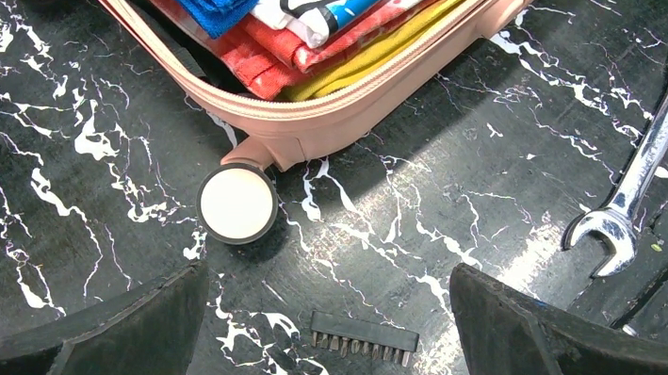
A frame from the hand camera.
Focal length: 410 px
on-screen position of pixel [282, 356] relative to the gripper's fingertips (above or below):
below
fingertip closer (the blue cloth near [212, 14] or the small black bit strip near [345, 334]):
small black bit strip
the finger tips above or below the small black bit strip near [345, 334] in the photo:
above
